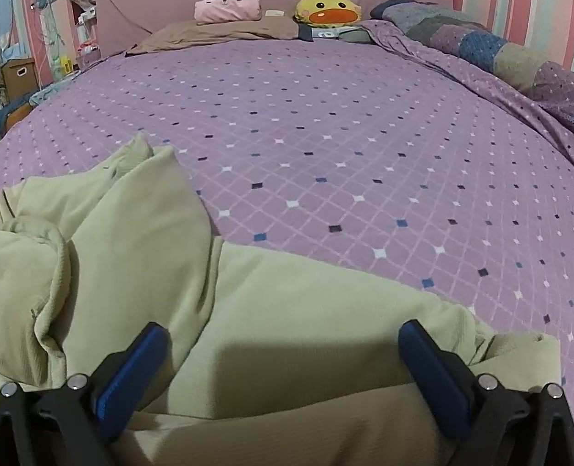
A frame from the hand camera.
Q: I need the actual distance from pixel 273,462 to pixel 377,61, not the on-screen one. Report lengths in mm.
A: 838 mm
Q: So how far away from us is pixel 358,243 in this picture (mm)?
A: 187 mm
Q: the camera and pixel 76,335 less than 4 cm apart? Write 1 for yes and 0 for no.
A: 0
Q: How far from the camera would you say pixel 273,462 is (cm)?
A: 6.2 cm
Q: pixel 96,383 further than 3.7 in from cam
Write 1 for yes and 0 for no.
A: 0
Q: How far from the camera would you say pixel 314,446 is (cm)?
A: 6.7 cm
